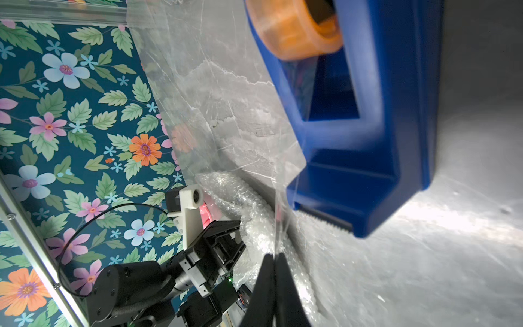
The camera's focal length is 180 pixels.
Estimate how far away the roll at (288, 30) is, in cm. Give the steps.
True span ≈ 3.1 cm
Opposite edges: (255, 30), (340, 30)
Span in the image = 340 - 255 = 85 px
Depth = focal length · true span / span in the image = 180 · 3.1 / 85 = 6.6 cm
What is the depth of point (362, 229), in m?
0.073
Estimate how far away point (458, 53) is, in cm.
8.3
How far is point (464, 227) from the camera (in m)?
0.102
